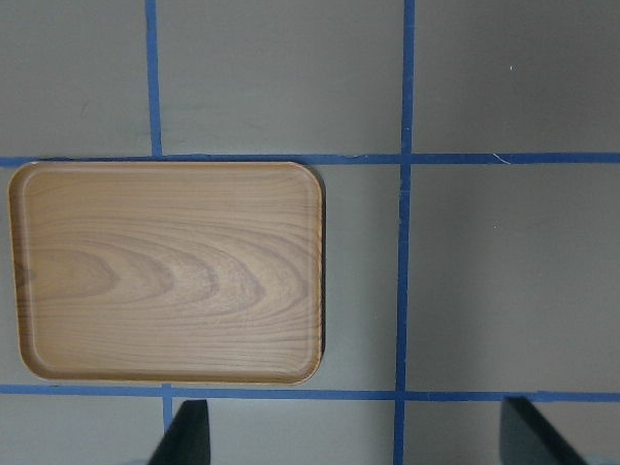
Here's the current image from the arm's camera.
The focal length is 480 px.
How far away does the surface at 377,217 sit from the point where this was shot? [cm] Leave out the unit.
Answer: 47
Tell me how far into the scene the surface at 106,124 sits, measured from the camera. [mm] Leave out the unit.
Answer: 475
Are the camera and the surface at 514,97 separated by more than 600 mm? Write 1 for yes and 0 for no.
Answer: 0
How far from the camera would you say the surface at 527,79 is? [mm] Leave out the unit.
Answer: 448
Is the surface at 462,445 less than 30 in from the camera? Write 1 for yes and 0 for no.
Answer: 1
